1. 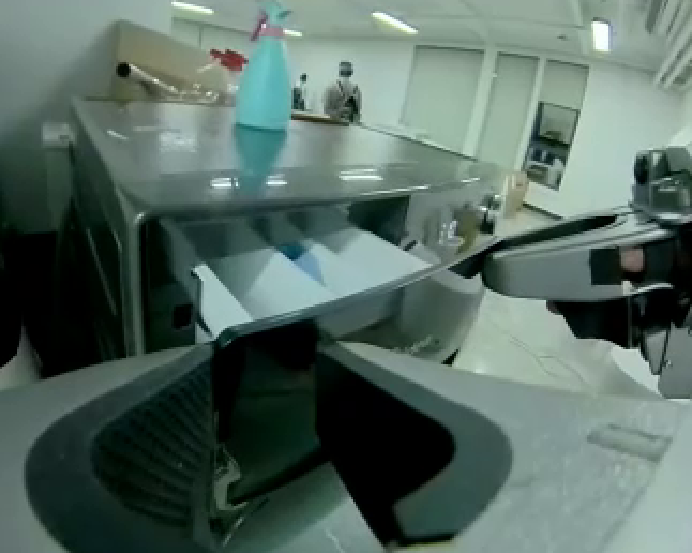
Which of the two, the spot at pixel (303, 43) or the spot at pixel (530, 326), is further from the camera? The spot at pixel (303, 43)
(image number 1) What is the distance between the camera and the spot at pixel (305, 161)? 26.4 cm
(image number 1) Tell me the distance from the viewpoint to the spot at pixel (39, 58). 70.2 cm
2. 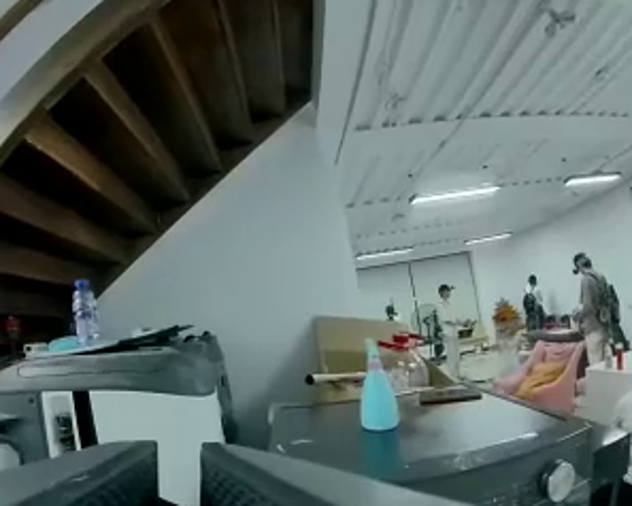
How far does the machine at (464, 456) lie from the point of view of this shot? 50.7 cm
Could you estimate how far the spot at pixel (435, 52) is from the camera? 215.0 cm
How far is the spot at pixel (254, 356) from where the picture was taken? 184.4 cm
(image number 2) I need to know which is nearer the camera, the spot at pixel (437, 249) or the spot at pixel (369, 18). The spot at pixel (369, 18)
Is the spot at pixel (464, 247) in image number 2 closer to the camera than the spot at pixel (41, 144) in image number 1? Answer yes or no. No
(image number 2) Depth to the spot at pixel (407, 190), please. 452.5 cm
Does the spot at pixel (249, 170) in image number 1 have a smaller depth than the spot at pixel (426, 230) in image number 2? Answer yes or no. Yes
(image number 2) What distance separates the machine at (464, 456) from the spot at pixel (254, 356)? 150.0 cm
